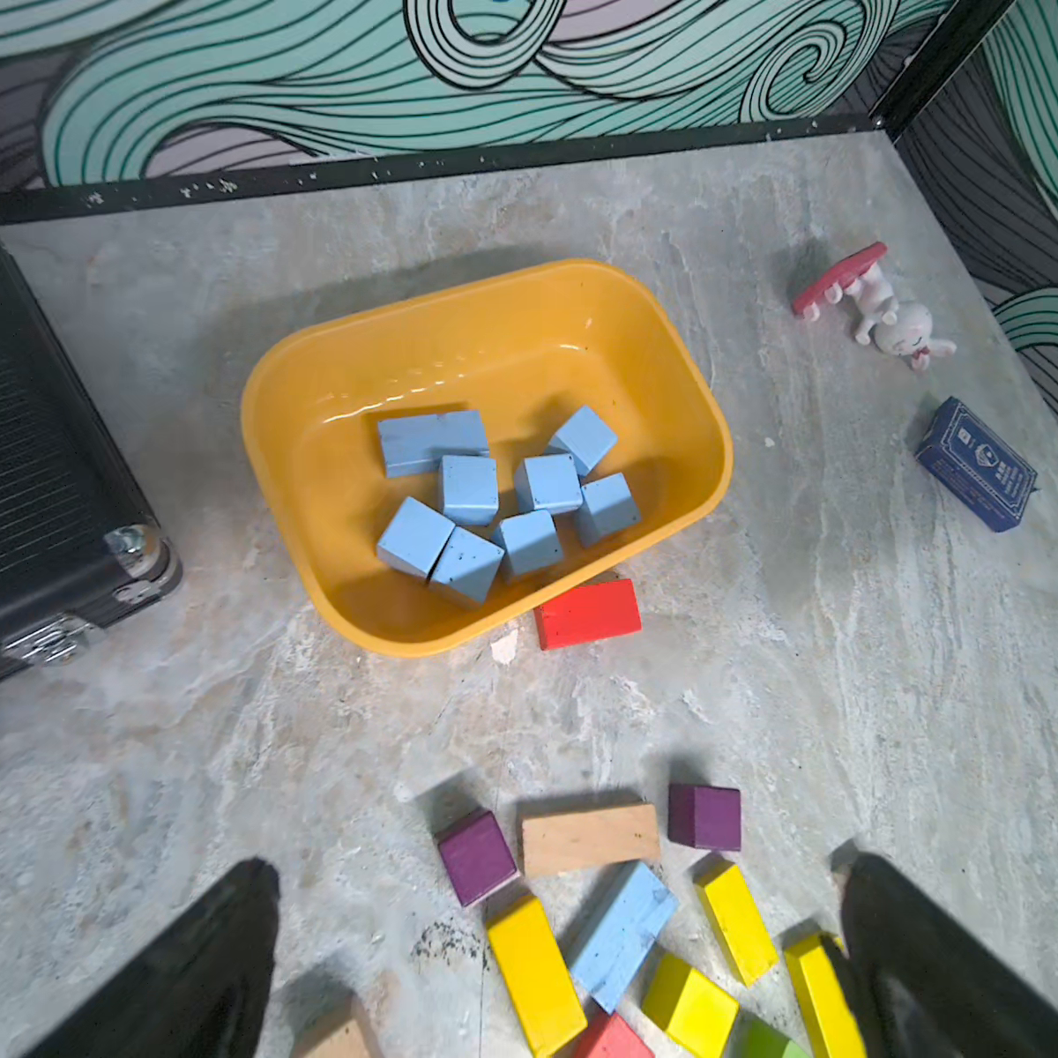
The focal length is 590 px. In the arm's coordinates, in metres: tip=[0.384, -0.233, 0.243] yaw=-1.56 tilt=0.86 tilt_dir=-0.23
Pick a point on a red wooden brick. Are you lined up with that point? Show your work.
Red wooden brick: at (597, 611)
Where the gripper would land if lowered straight down: (440, 805)
Error right in the image ≈ 0.083 m
Error up in the image ≈ 0.098 m
Image right, in the arm's axes = (cos(yaw), sin(yaw)) = (cos(-1.56), sin(-1.56)) = (0.011, -1.000)
Image up, in the arm's axes = (-sin(yaw), cos(yaw)) = (1.000, 0.011)
Move = error right × image right + error up × image up = 0.083 × (0.011, -1.000) + 0.098 × (1.000, 0.011) = (0.099, -0.082) m
New position = tip + move = (0.384, -0.233) + (0.099, -0.082) = (0.483, -0.315) m
Distance to move = √(0.099² + (-0.082)²) = 0.129 m
Lined up (within 0.02 m)? 0.129 ≥ 0.02, so no
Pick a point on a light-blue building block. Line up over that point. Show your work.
Light-blue building block: at (414, 538)
Where the gripper would land if lowered straight down: (440, 805)
Error right in the image ≈ -0.024 m
Error up in the image ≈ 0.123 m
Image right, in the arm's axes = (cos(yaw), sin(yaw)) = (cos(-1.56), sin(-1.56)) = (0.011, -1.000)
Image up, in the arm's axes = (-sin(yaw), cos(yaw)) = (1.000, 0.011)
Move = error right × image right + error up × image up = -0.024 × (0.011, -1.000) + 0.123 × (1.000, 0.011) = (0.123, 0.025) m
New position = tip + move = (0.384, -0.233) + (0.123, 0.025) = (0.507, -0.208) m
Distance to move = √(0.123² + 0.025²) = 0.126 m
Already lined up (within 0.02 m)? 0.126 ≥ 0.02, so no
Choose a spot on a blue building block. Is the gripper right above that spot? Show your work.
Blue building block: at (584, 438)
Where the gripper would land if lowered straight down: (440, 805)
Error right in the image ≈ 0.071 m
Error up in the image ≈ 0.193 m
Image right, in the arm's axes = (cos(yaw), sin(yaw)) = (cos(-1.56), sin(-1.56)) = (0.011, -1.000)
Image up, in the arm's axes = (-sin(yaw), cos(yaw)) = (1.000, 0.011)
Move = error right × image right + error up × image up = 0.071 × (0.011, -1.000) + 0.193 × (1.000, 0.011) = (0.194, -0.069) m
New position = tip + move = (0.384, -0.233) + (0.194, -0.069) = (0.578, -0.302) m
Distance to move = √(0.194² + (-0.069)²) = 0.206 m
Lined up (within 0.02 m)? 0.206 ≥ 0.02, so no
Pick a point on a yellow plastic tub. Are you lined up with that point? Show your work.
Yellow plastic tub: at (549, 339)
Where the gripper would land if lowered straight down: (440, 805)
Error right in the image ≈ 0.054 m
Error up in the image ≈ 0.272 m
Image right, in the arm's axes = (cos(yaw), sin(yaw)) = (cos(-1.56), sin(-1.56)) = (0.011, -1.000)
Image up, in the arm's axes = (-sin(yaw), cos(yaw)) = (1.000, 0.011)
Move = error right × image right + error up × image up = 0.054 × (0.011, -1.000) + 0.272 × (1.000, 0.011) = (0.273, -0.051) m
New position = tip + move = (0.384, -0.233) + (0.273, -0.051) = (0.657, -0.284) m
Distance to move = √(0.273² + (-0.051)²) = 0.278 m
Lined up (within 0.02 m)? 0.278 ≥ 0.02, so no
